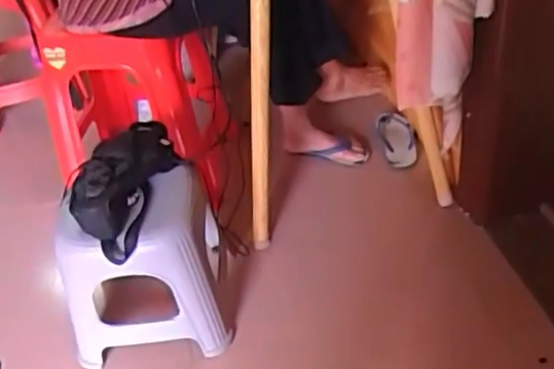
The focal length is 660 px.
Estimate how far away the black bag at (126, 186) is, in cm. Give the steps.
Edges: (157, 121), (90, 235)
Physical size ~ 24.6 cm
Size in pixels = sqrt((157 - 90)**2 + (235 - 121)**2) = 132 px
Depth = focal length * physical size / size in pixels = 660 * 24.6 / 132 = 123.0 cm
